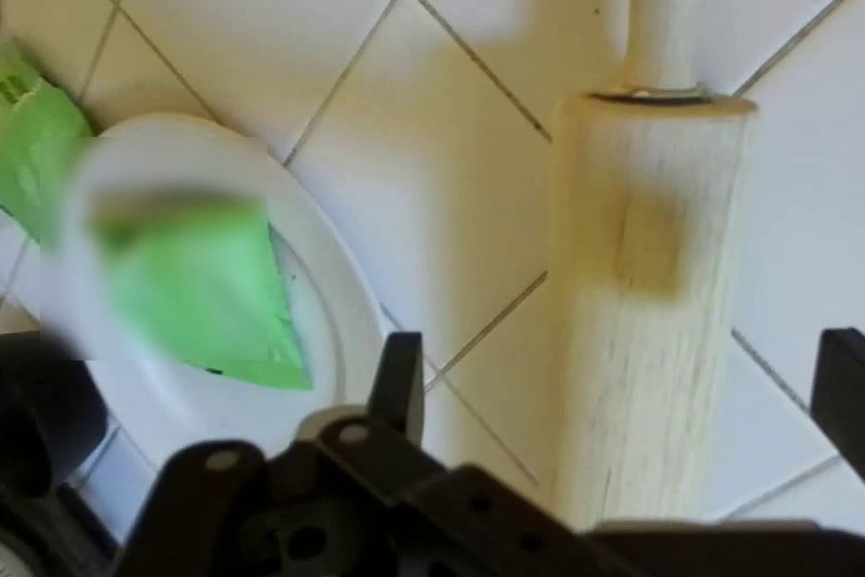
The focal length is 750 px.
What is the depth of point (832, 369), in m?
0.153
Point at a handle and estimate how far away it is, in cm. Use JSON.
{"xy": [669, 14], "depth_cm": 22.8}
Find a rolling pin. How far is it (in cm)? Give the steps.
Location: (652, 140)
Edges: (552, 201), (738, 221)
Span in the image = √((738 − 552)² + (221 − 201)²) = 187 px
Physical span ≈ 5.9 cm
Depth = focal length × physical span / span in the image = 750 × 5.9 / 187 = 23.7 cm
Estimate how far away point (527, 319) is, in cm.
29.1
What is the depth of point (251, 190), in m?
0.313
